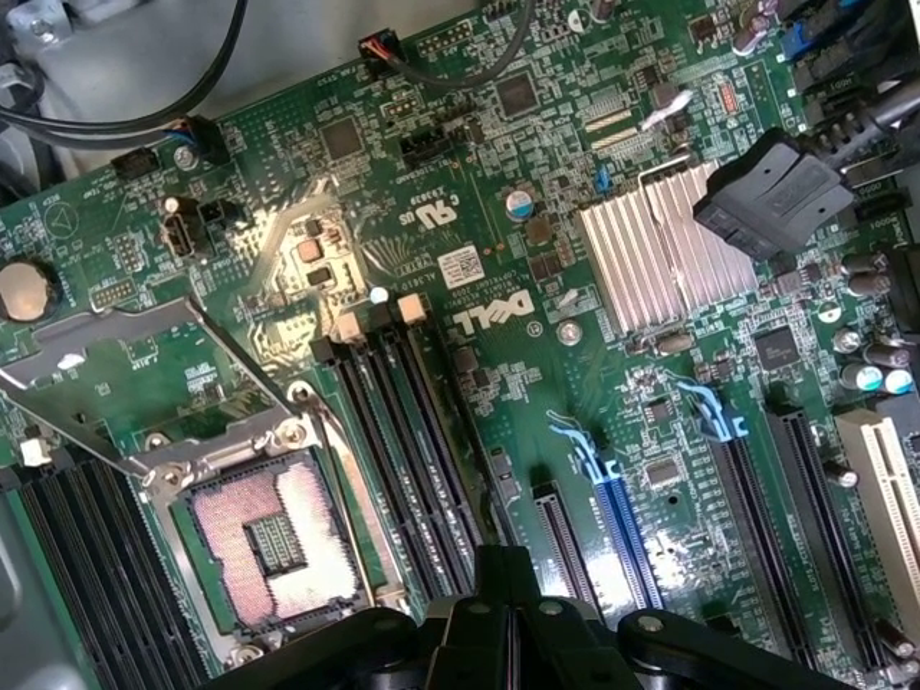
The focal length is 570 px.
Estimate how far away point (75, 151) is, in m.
0.211
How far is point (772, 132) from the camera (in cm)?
11.1
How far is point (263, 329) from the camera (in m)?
0.195
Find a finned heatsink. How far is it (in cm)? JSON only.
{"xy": [647, 252], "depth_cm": 17.5}
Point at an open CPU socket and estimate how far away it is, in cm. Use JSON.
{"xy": [272, 541], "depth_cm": 20.1}
